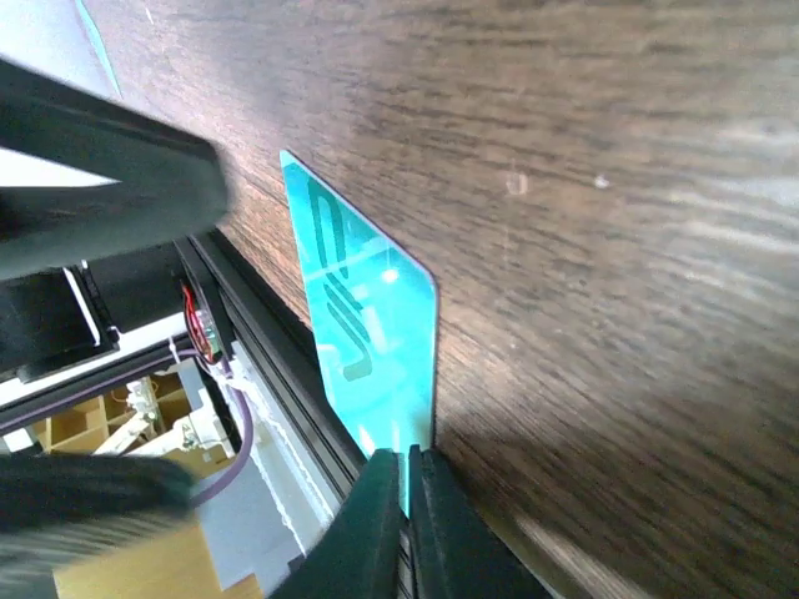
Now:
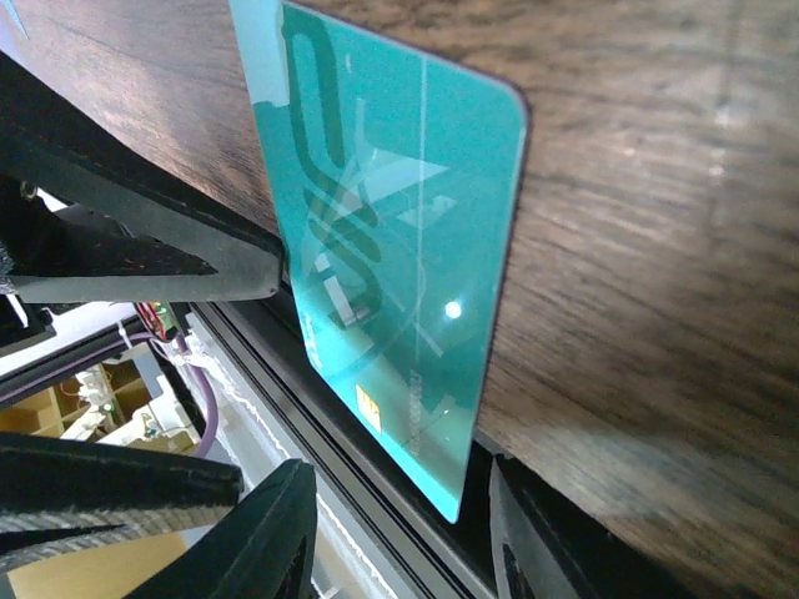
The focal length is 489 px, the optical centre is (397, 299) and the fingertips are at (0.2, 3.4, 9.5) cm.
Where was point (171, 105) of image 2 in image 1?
[235, 192]
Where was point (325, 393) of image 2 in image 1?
[342, 428]
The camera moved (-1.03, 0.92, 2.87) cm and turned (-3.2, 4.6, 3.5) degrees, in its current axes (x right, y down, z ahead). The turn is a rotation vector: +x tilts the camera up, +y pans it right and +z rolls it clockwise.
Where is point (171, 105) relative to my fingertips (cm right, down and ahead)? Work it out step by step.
Match in image 1: (235, 192)
Lens distortion: small
Without the rotation = (235, 192) rotated by (3.2, -4.6, -3.5) degrees = (180, 171)
Shift in y = 171 - 105 = 66 px
Pixels from centre = 171 - 299 = -128 px
Depth = (focal length · move down - pixels from centre · move ahead) / shift = (489 · 0.92 - (-128) · 2.87) / 66 = (449.88 - (-367.36)) / 66 = 817.24 / 66 = 12.4 cm
Right of the camera = (x - centre x) · depth / focal length = (171 - 397) · 12.4 / 489 = -5.7 cm
Down from the camera = (y - centre y) · depth / focal length = (105 - 299) · 12.4 / 489 = -4.9 cm
From the fingertips = (right, down, depth) - fingertips = (-5.7, -4.9, 12.4) - (0.2, 3.4, 9.5) = (-5.9, -8.3, 2.9) cm
Between the fingers? no
